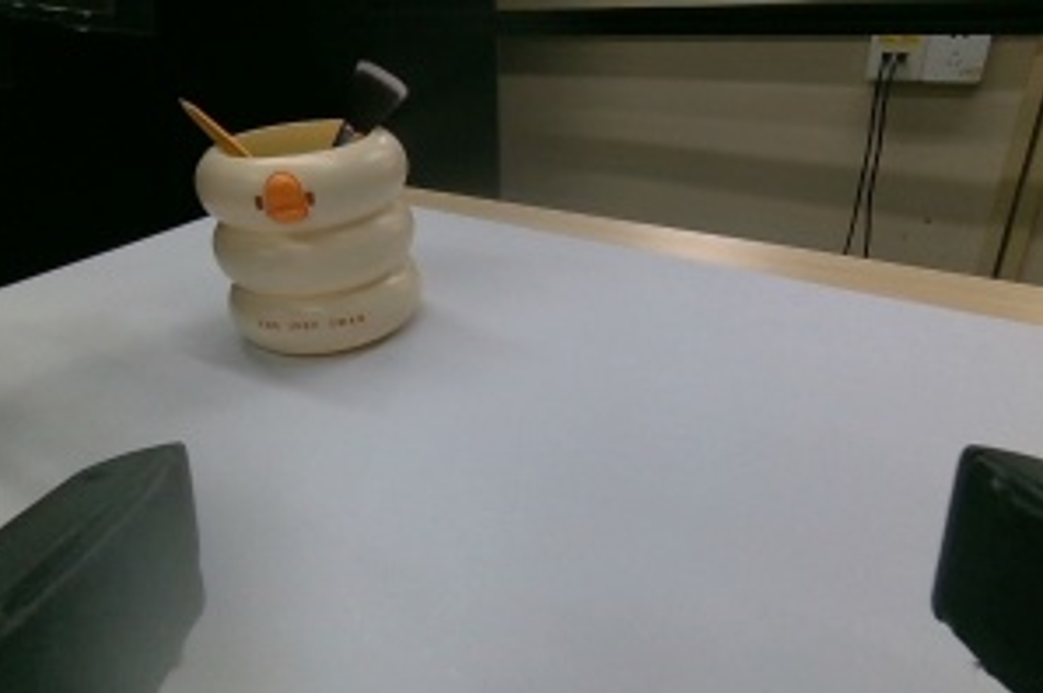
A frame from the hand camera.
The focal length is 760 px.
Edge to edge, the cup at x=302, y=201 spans 3.7 in.
